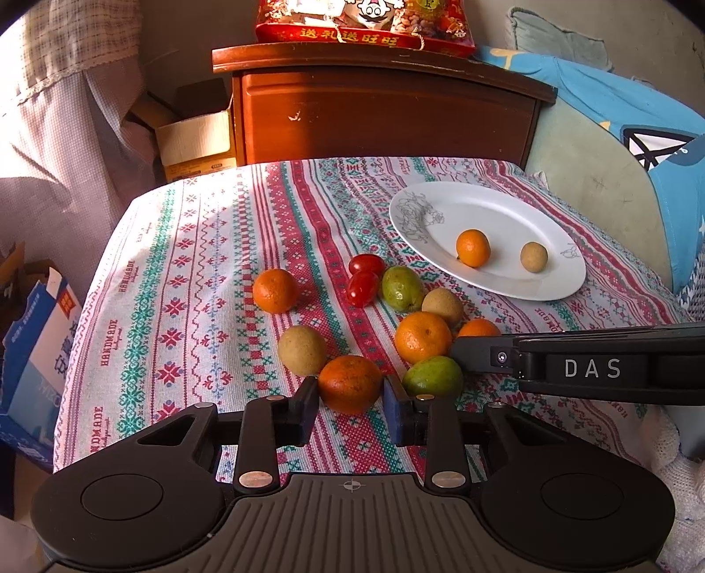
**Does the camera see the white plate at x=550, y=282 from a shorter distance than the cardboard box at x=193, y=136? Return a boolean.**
true

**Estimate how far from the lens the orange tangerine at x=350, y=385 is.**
around 138 millimeters

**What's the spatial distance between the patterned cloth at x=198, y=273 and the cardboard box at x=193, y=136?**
around 331 millimeters

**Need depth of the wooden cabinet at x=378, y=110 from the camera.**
around 365 millimeters

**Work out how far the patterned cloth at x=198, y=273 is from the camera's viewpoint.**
around 238 millimeters

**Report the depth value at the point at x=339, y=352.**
around 196 millimeters

